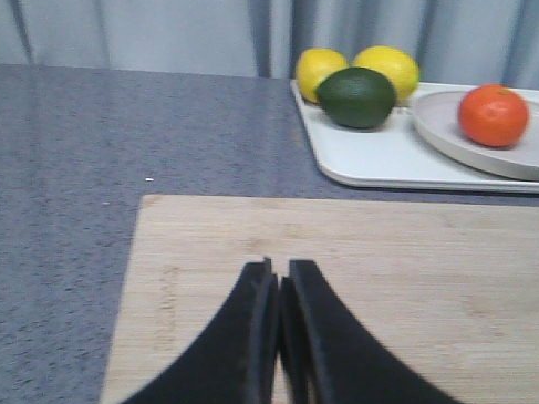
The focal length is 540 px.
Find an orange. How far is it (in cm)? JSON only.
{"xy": [493, 112], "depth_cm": 54.8}
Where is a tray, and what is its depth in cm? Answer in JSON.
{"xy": [390, 156], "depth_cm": 53.9}
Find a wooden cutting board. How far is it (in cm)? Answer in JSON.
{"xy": [483, 294], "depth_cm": 34.6}
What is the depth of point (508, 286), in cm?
35.6
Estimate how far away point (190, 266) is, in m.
0.341
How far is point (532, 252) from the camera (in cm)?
39.3
